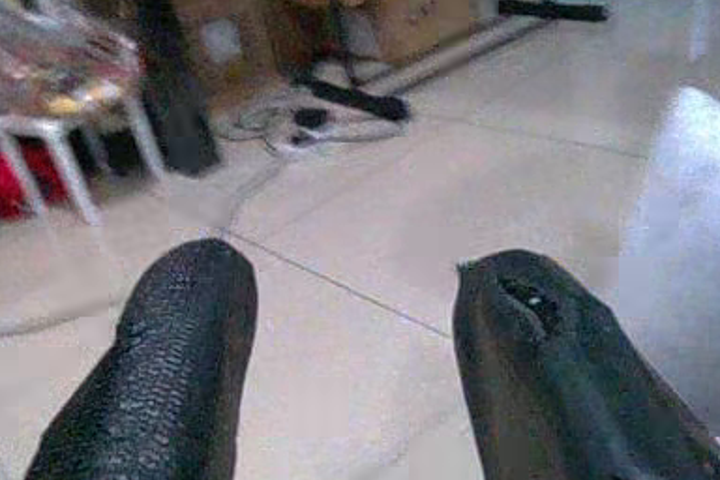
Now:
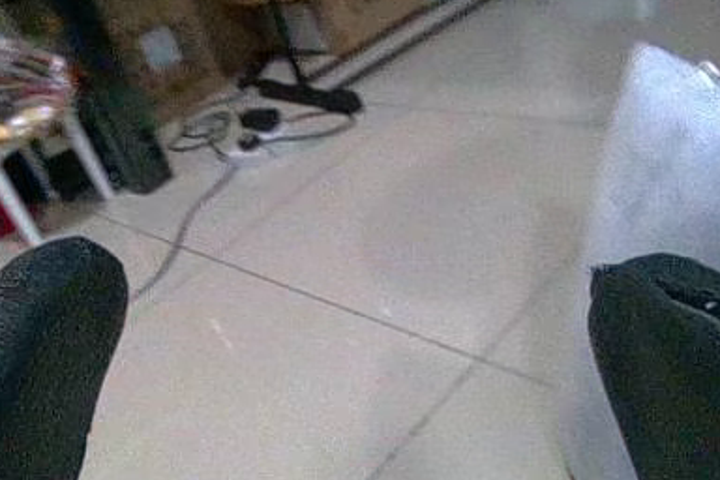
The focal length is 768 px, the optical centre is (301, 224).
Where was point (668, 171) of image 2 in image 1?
[696, 205]
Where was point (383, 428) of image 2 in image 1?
[405, 416]
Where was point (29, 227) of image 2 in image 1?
[85, 199]
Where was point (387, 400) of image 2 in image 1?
[411, 391]
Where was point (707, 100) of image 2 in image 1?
out of view
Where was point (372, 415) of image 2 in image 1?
[396, 403]
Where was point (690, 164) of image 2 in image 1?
[717, 199]
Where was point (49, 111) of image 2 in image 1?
[117, 90]
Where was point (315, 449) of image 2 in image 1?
[341, 428]
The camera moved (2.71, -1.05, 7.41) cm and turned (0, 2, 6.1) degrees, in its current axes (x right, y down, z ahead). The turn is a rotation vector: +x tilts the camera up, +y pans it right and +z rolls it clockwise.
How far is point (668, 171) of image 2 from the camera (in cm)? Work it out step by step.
Same point in image 1: (696, 205)
Lens distortion: small
With the camera's turn undone = (696, 205) rotated by (0, -2, -6.1) degrees = (659, 166)
Parallax in x = 659 - 668 = -9 px, too small to triangulate
Estimated depth ≈ 54.5 cm
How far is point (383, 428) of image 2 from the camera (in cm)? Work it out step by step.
Same point in image 1: (405, 416)
Lens distortion: small
With the camera's turn undone = (405, 416) rotated by (0, -2, -6.1) degrees = (398, 404)
Parallax in y = 404 - 428 = -24 px
Pixels from centre = 404 - 224 = 180 px
Depth = (focal length · move down - pixels from centre · move ahead) / parallax = (768 · (-1.05) - 180 · 7.41) / (-24) = (-806.4 - 1333.8) / (-24) = -2140.2 / (-24) = 89.2 cm
